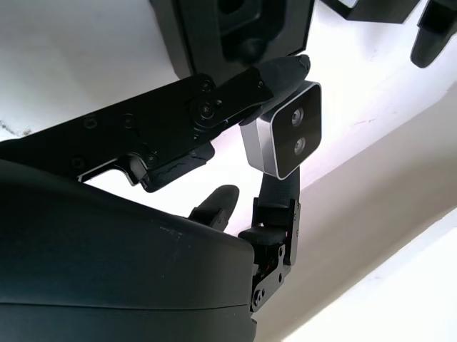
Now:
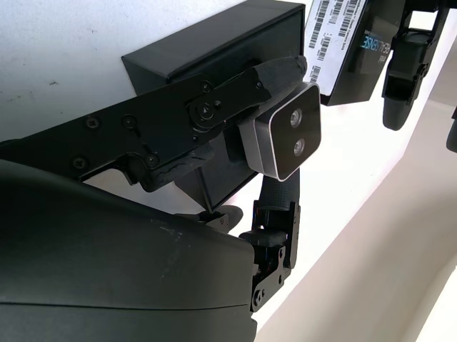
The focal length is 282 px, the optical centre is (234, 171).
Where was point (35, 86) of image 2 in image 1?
out of view
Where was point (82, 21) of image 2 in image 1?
out of view
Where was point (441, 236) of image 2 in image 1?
[444, 189]
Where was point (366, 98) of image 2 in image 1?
[400, 21]
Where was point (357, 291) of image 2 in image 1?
[344, 218]
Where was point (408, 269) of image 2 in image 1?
[398, 210]
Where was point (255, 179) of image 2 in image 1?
hidden
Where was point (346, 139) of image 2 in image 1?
[372, 66]
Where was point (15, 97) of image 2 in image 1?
out of view
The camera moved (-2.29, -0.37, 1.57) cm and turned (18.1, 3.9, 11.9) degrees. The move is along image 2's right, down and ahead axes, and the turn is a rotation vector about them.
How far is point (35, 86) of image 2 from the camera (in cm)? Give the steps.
In image 1: out of view, so can't triangulate
Depth by eye: about 10.7 cm
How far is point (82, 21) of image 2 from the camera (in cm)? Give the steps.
In image 1: out of view, so can't triangulate
Depth by eye: about 10.8 cm
